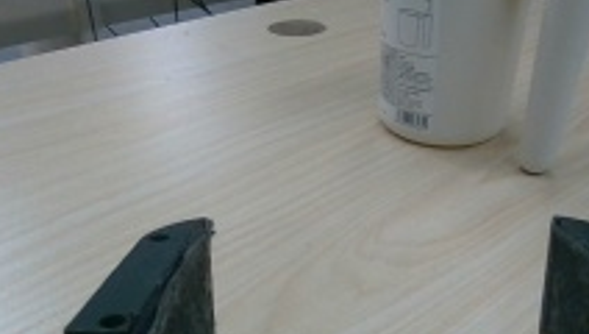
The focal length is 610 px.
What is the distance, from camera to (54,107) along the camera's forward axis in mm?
366

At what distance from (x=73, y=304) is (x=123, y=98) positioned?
0.190 meters

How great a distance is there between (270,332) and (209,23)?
0.373 m

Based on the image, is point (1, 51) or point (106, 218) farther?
point (1, 51)

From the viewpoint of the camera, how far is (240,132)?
0.332 metres

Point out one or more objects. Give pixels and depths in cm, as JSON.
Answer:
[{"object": "tube", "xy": [562, 57], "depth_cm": 25.0}, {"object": "cup", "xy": [448, 29], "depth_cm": 27.6}]

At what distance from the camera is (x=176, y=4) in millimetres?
1647

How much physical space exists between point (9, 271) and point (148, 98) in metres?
0.170

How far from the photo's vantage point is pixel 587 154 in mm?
302

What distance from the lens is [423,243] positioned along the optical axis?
9.34 inches

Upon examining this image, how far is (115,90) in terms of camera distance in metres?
0.389

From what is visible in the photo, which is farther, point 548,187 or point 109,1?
point 109,1

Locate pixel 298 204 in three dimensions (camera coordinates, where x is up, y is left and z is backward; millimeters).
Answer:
(-17, -2, -266)

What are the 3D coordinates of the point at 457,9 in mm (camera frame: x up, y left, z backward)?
(70, -73, -271)

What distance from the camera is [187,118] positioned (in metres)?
0.348

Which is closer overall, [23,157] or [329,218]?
[329,218]

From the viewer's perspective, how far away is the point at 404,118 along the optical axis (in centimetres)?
30.8

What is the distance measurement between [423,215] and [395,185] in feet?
0.093
